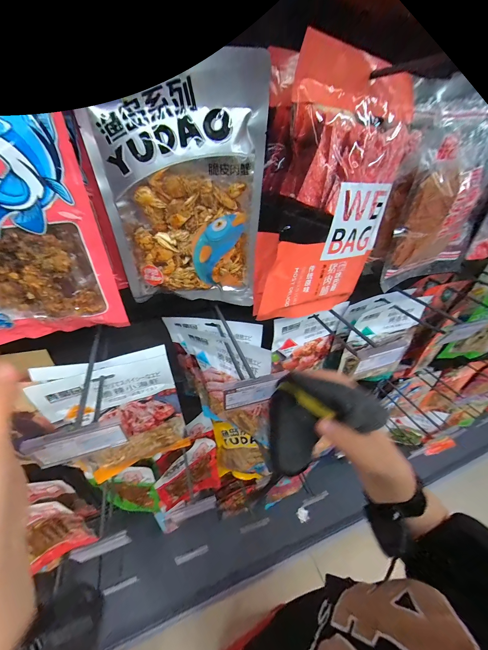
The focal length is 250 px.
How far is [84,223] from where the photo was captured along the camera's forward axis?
223 millimetres

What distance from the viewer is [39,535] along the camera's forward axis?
54.7 centimetres

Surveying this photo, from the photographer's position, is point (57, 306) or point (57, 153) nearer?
point (57, 153)

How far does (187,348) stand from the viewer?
1.581ft

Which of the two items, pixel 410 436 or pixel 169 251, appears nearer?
pixel 169 251

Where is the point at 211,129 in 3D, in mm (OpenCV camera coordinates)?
(-34, -205, 260)

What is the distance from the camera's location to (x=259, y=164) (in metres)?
0.286

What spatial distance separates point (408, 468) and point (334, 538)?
0.997 metres

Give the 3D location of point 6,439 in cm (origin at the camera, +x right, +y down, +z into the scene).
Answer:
(-14.4, 6.9, 15.0)

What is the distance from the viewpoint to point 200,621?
909 mm

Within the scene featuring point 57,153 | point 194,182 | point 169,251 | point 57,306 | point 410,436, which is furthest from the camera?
point 410,436

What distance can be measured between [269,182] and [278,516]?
1.184 meters

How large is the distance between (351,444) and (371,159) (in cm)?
30.2

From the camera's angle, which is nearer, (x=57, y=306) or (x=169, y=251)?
(x=57, y=306)

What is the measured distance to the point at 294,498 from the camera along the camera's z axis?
1.003 m

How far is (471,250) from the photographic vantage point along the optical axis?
46.8 cm

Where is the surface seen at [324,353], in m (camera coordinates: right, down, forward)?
(0.190, 0.067, 0.589)

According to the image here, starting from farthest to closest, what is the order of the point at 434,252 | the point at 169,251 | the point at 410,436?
the point at 410,436, the point at 434,252, the point at 169,251

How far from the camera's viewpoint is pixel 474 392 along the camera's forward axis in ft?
3.574

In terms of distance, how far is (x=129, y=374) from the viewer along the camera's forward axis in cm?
36.1

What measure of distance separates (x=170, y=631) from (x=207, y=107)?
1451 mm

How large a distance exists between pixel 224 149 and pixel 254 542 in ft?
4.150

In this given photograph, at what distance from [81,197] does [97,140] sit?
0.098 metres
